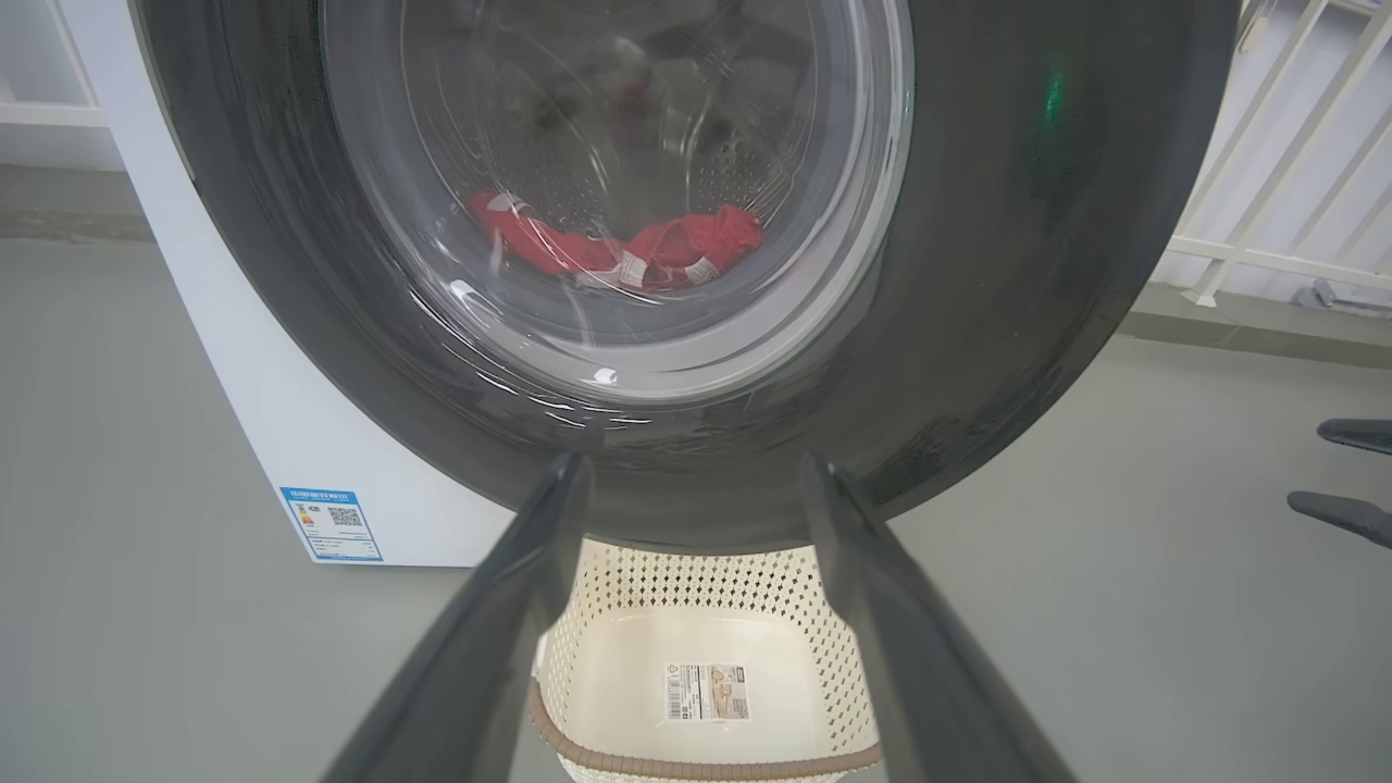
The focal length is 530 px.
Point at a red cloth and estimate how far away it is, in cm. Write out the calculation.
Position in the image: (683, 251)
Edges: (501, 237), (748, 252)
Apparent size = √((748 − 501)² + (252 − 237)²) = 247 px
Physical size ≈ 20.3 cm
Distance = focal length × physical size / apparent size = 530 × 20.3 / 247 = 43.6 cm
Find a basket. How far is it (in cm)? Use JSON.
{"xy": [698, 686], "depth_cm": 54.4}
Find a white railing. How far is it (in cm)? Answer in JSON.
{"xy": [1258, 246], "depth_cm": 142.6}
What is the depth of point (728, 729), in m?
0.514
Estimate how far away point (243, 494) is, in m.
0.644
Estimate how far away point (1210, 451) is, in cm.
102.5
